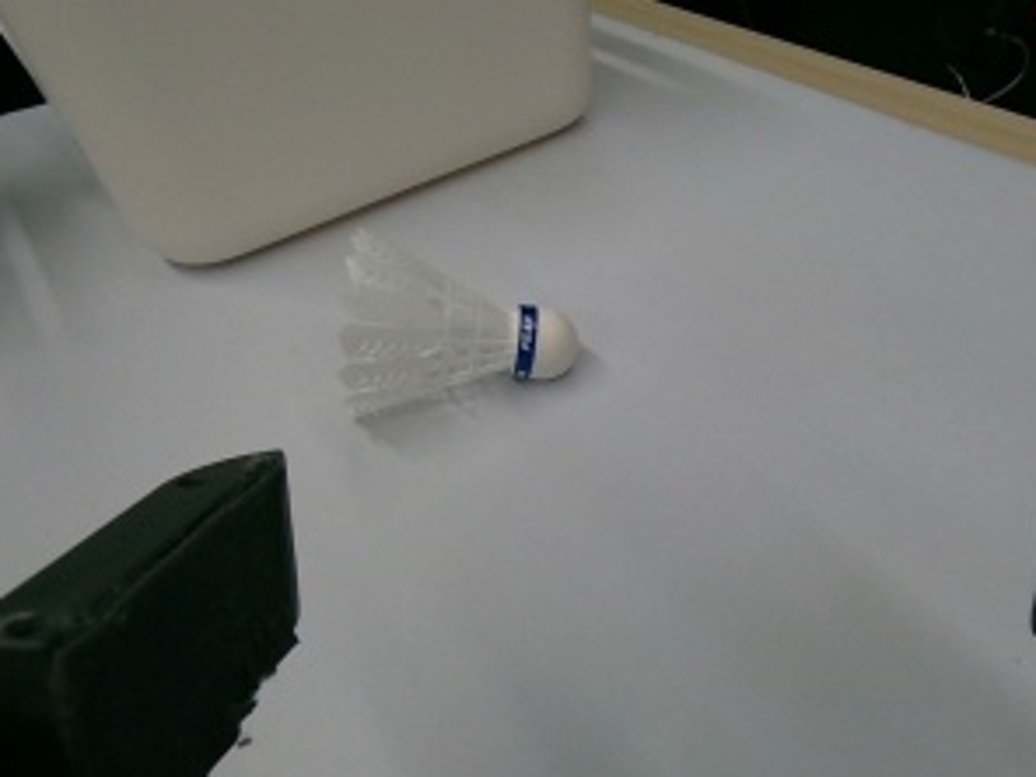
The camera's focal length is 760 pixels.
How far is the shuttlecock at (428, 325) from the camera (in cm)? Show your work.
Physical size ≈ 7.8 cm
Edge pixels: (344, 325), (572, 325)
Size in the image = 572 − 344 = 228 px
Distance = focal length × physical size / size in the image = 760 × 7.8 / 228 = 26.0 cm
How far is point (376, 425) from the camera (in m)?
0.263
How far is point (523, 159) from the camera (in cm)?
39.5
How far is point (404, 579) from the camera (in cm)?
21.9
